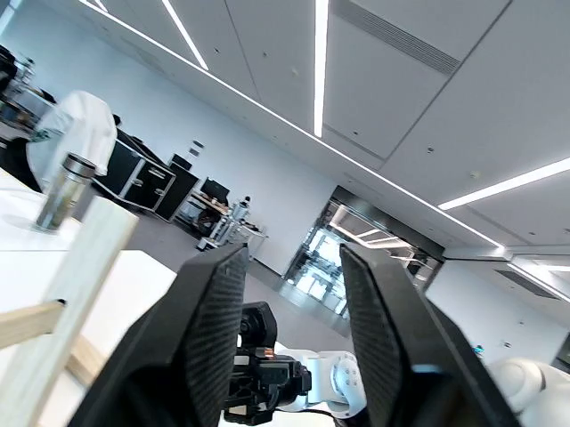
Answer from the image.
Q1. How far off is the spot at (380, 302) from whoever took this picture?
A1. Maybe 62 mm.

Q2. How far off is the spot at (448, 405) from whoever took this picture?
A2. Maybe 49 mm.

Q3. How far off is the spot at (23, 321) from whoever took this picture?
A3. Maybe 197 mm.

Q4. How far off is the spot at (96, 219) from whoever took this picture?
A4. Maybe 248 mm.

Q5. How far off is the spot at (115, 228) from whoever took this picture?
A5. Maybe 251 mm.

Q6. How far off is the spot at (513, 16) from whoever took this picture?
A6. Maybe 1494 mm.

